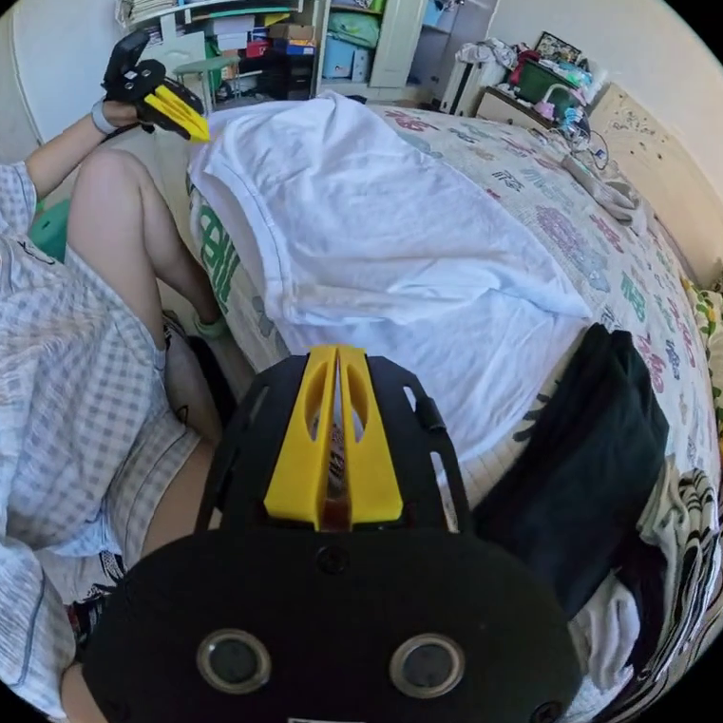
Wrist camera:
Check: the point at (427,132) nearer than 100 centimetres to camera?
Yes
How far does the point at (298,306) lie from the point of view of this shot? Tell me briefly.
I'd estimate 21.4 centimetres.
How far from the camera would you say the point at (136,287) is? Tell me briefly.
The point at (136,287) sits about 32.8 centimetres away.
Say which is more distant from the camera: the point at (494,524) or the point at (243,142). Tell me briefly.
The point at (243,142) is the more distant one.
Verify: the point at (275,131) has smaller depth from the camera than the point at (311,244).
No
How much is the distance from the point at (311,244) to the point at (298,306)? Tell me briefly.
approx 6.6 centimetres
